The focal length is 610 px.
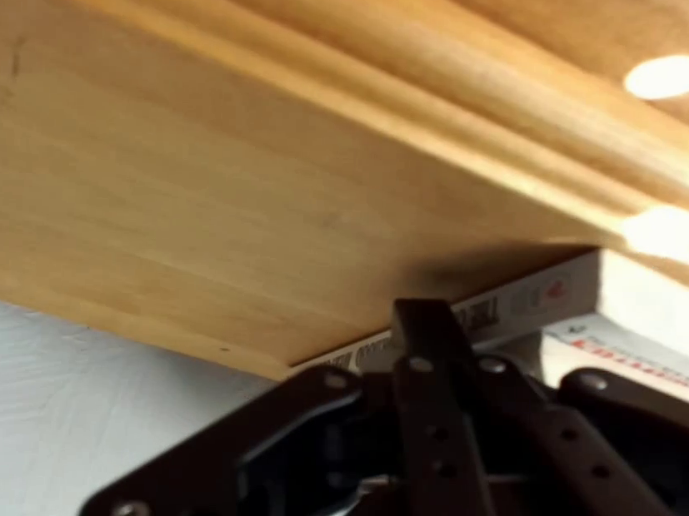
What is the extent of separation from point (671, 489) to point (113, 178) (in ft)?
0.44

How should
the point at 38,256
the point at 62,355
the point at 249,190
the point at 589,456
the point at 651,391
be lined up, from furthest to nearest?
1. the point at 62,355
2. the point at 38,256
3. the point at 249,190
4. the point at 651,391
5. the point at 589,456

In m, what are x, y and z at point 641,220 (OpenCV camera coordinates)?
(0.062, -0.008, 0.132)

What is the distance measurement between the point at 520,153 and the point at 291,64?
0.05 meters

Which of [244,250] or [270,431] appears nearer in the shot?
[270,431]

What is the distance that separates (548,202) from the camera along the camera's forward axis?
0.13 meters

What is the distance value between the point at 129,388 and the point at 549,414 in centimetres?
26.1

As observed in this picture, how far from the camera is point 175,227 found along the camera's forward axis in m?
0.17

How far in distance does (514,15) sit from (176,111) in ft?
0.25

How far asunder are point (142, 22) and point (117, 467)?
0.26 meters

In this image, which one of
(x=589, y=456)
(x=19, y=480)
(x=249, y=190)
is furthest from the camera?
(x=19, y=480)

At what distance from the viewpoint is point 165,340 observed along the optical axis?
0.913 ft

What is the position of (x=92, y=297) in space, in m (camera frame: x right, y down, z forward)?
(-0.101, 0.016, 0.240)

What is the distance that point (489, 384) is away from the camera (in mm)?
122

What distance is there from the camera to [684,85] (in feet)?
0.49

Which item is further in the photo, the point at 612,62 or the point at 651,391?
the point at 612,62

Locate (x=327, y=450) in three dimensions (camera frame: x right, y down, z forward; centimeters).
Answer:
(-0.3, 3.8, 11.9)

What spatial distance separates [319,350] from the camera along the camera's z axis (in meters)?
0.25

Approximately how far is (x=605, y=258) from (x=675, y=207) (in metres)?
0.02

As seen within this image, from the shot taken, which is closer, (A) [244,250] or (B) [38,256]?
(A) [244,250]

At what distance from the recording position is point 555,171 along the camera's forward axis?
0.12 meters

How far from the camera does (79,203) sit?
163 millimetres

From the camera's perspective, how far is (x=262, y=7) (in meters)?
0.10
